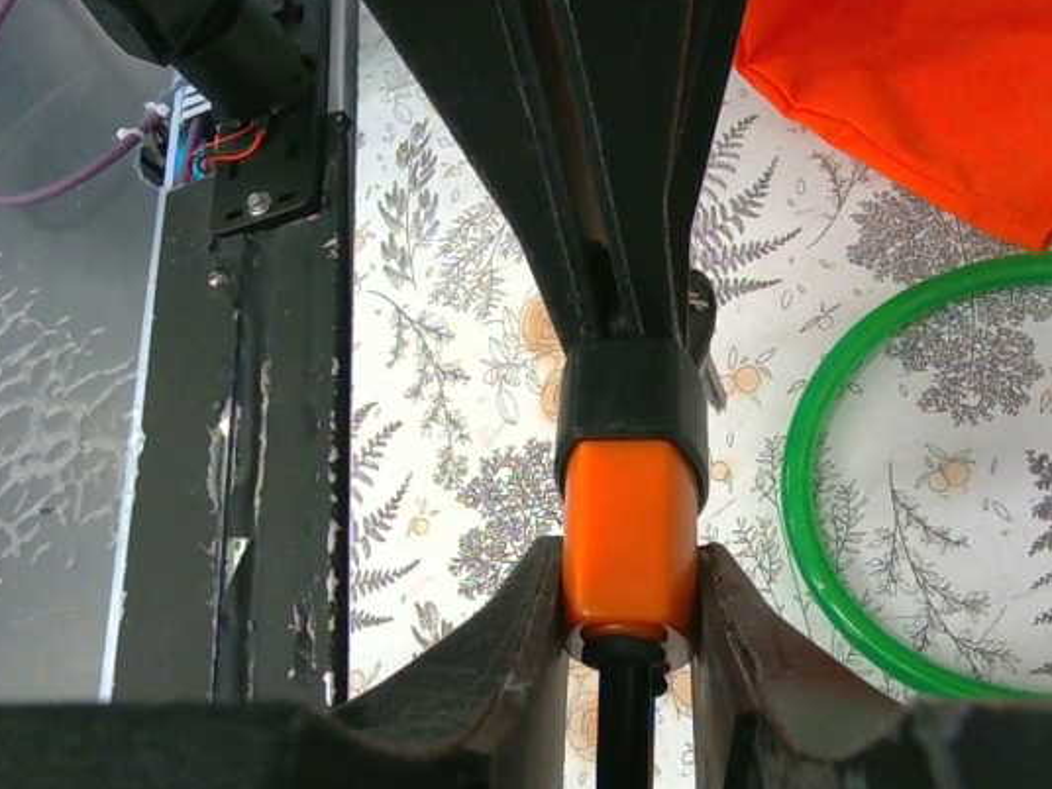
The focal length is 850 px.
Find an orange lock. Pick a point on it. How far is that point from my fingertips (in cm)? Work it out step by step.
Where the fingertips would meet: at (633, 561), depth: about 14.9 cm
Orange lock: at (625, 515), depth: about 11.5 cm
Forward = object depth - fingertip depth = 11.5 - 14.9 = -3.4 cm
Right of the fingertips: about -0.1 cm
Down from the fingertips: about -1.0 cm
Straight-line distance = sqrt(forward^2 + right^2 + down^2) = sqrt((-3.4)^2 + (-0.1)^2 + (-1.0)^2) = 3.5 cm
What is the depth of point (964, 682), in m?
0.298
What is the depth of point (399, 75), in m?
0.503
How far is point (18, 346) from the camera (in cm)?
51.1
